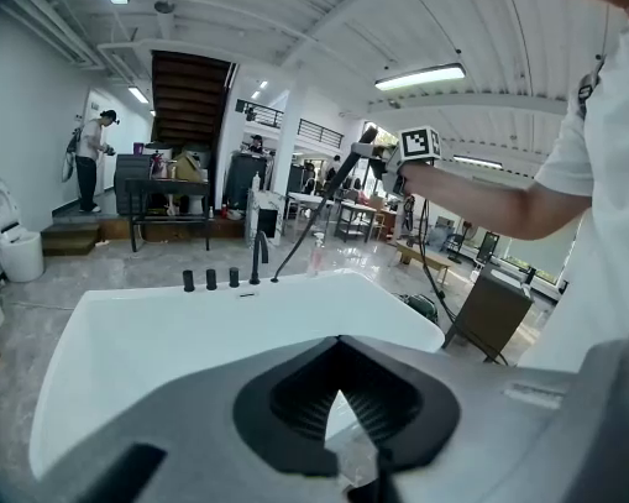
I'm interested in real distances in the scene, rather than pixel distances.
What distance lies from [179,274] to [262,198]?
1395 mm

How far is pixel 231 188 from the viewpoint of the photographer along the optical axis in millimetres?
2888

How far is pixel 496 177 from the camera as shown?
347.2cm

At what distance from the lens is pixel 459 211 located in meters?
0.325

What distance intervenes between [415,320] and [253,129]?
9.022 meters

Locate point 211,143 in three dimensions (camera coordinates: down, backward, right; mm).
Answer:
(-2329, -3525, -2283)

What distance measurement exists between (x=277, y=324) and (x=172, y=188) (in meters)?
2.123

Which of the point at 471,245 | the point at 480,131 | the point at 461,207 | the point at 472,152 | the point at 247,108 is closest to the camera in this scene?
the point at 461,207

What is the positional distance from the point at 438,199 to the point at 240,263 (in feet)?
7.310

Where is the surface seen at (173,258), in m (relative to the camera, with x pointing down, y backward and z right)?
(0.093, -1.975, -1.681)

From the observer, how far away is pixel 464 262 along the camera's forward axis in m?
4.306

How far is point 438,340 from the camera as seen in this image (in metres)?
0.715

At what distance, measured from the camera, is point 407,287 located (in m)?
2.519

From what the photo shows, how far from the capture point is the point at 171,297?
0.678 m

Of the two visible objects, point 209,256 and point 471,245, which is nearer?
point 209,256

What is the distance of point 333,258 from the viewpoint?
3025mm

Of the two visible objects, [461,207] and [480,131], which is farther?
[480,131]

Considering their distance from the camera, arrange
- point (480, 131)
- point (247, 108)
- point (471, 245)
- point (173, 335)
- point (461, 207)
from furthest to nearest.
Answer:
point (247, 108) > point (471, 245) > point (480, 131) > point (173, 335) > point (461, 207)

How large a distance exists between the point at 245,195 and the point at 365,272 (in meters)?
2.297

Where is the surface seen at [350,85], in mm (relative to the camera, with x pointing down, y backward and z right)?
(-2901, -2571, 568)

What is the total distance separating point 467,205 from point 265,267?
2196 mm

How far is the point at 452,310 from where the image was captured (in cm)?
204.0

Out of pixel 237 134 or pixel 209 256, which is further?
pixel 237 134
